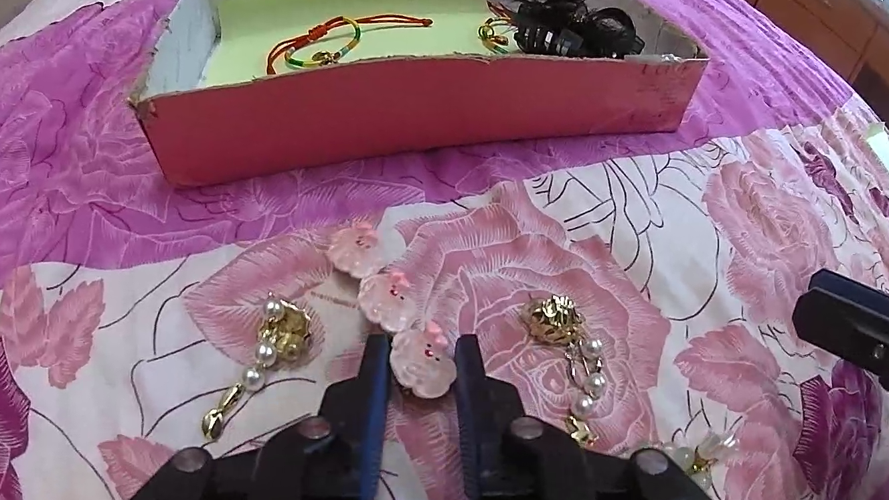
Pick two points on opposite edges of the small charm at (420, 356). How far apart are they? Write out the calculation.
Actual span ≈ 2.1 cm
Opposite edges: (411, 329), (434, 398)
Span in the image = √((434 - 411)² + (398 - 329)²) = 73 px
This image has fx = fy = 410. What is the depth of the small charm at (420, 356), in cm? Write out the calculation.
Depth = focal length × actual span / span in the image = 410 × 2.1 / 73 = 11.8 cm
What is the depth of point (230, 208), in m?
0.145
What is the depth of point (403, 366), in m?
0.111
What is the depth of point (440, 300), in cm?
13.2
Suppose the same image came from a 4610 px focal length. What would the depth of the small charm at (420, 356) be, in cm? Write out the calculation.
Depth = focal length × actual span / span in the image = 4610 × 2.1 / 73 = 132.6 cm
